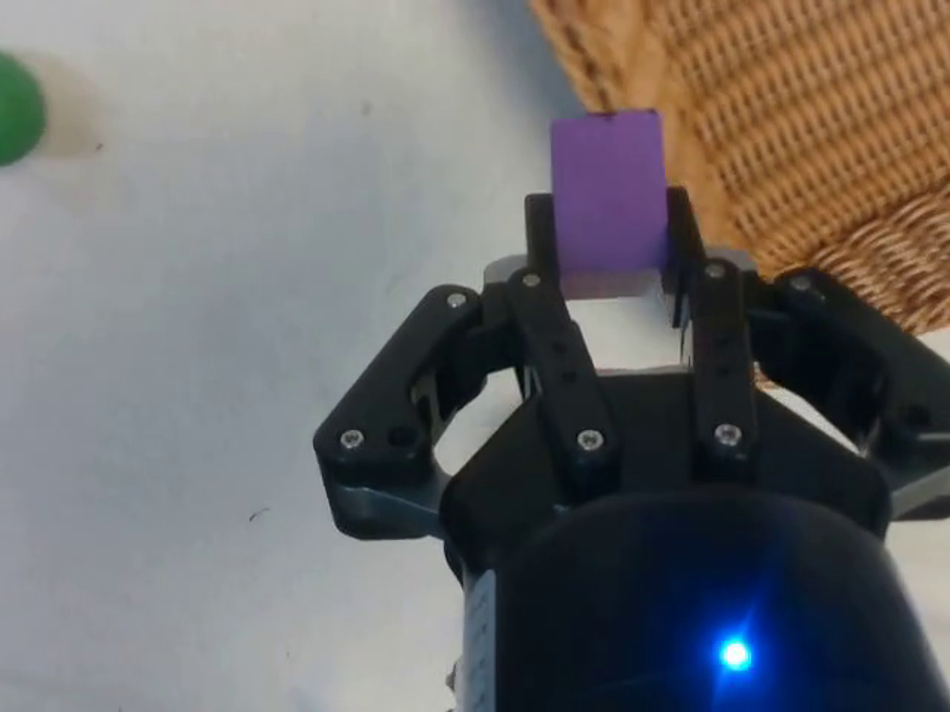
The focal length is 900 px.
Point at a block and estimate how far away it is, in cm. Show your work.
Location: (606, 203)
Opposite edges: (604, 115), (616, 295)
Apparent size = sqrt((616 - 604)^2 + (295 - 115)^2) = 180 px
Real size ≈ 4.0 cm
Distance = focal length * real size / apparent size = 900 * 4.0 / 180 = 20.0 cm
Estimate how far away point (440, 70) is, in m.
0.370
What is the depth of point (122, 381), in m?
0.452
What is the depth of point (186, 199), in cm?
39.7
